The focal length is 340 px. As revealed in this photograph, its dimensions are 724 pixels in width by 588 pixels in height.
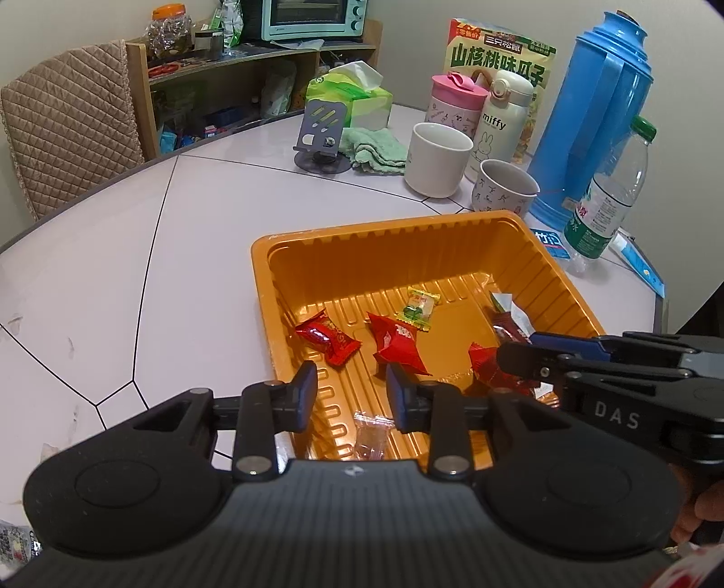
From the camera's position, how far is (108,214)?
1.188 feet

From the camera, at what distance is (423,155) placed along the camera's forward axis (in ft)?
1.309

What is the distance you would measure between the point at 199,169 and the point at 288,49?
0.727 metres

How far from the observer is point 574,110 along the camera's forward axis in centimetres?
33.6

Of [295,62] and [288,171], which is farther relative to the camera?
[295,62]

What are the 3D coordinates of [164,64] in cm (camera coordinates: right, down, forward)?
(-55.4, -65.1, 71.5)

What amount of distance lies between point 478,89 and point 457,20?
15.2 centimetres

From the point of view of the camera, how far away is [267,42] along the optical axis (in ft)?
2.879

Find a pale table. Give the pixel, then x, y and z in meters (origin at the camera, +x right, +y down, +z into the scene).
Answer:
[113,272], at (-0.264, -0.015, 0.303)

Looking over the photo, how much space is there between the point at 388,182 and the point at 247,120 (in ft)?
3.188

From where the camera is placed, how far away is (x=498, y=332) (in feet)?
0.985

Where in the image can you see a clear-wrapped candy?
(372, 433)

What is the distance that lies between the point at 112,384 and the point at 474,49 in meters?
0.683

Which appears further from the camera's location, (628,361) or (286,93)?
(286,93)

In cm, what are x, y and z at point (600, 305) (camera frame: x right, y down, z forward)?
(32.5, 2.7, 35.8)

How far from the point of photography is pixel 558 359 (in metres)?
0.143

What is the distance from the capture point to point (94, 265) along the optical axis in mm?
305

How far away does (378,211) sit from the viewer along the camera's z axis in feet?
1.366

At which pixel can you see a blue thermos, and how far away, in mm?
(593, 118), 298 mm

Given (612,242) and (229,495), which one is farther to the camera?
(612,242)
